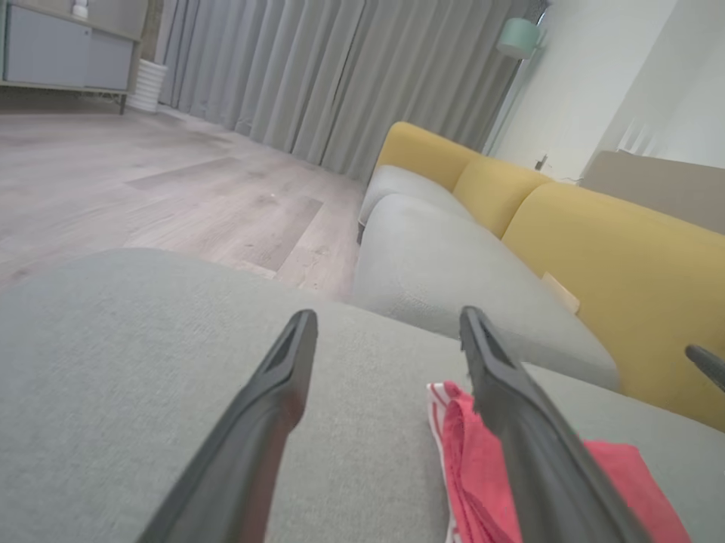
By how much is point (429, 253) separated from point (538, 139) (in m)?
2.050

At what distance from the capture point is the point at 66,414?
0.225 metres

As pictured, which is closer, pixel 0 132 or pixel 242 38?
pixel 0 132

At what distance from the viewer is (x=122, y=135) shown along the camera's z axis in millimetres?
2171

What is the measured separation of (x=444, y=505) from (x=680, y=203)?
1435mm

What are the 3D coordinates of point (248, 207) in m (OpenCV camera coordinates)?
(-0.554, -0.313, 1.849)

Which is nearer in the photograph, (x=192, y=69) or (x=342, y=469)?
(x=342, y=469)

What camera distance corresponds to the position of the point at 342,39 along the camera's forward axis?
11.081ft

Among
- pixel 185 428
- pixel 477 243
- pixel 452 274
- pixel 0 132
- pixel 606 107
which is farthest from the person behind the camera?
pixel 606 107

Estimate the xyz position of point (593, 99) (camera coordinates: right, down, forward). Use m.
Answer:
(1.260, -0.940, 1.941)

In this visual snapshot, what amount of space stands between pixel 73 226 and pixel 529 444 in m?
1.399

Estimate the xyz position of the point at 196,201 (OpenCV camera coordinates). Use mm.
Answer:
(-722, -304, 1666)

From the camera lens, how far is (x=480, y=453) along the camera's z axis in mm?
241

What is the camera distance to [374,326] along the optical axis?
17.94 inches

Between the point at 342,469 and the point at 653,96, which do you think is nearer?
the point at 342,469

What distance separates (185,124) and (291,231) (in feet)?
6.611

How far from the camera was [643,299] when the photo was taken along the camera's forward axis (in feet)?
2.682

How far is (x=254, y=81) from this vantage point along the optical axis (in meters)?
3.523

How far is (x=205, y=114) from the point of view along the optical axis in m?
3.638

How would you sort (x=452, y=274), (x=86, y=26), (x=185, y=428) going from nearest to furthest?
(x=185, y=428)
(x=452, y=274)
(x=86, y=26)

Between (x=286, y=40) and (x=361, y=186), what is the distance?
144.5 cm

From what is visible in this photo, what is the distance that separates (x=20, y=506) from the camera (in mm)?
174

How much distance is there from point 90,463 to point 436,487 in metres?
0.217
